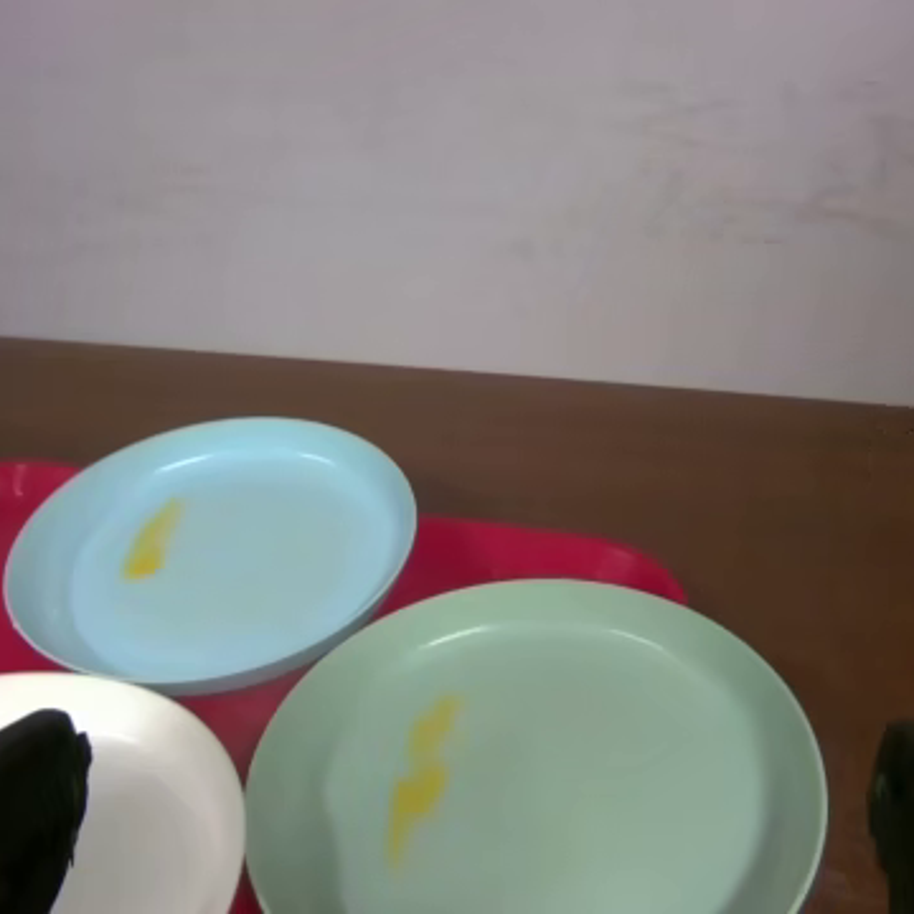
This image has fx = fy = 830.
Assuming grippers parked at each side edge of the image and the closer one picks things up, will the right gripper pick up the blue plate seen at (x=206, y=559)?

no

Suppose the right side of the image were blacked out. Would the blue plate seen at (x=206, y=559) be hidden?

no

